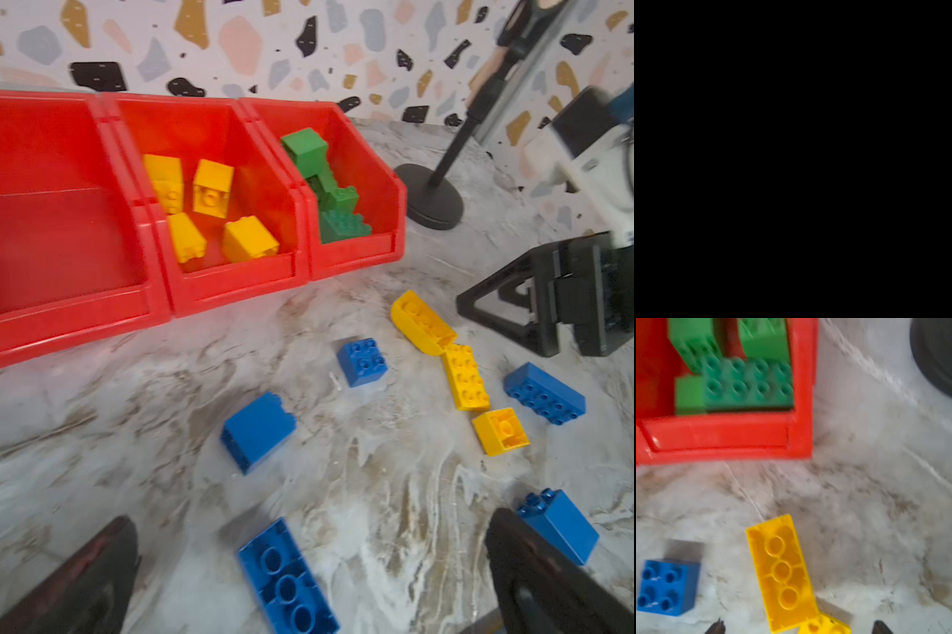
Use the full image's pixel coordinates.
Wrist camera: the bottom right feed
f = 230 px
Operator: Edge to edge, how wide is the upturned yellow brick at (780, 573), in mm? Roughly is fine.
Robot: 32
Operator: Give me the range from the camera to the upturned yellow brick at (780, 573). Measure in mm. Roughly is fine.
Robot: 147
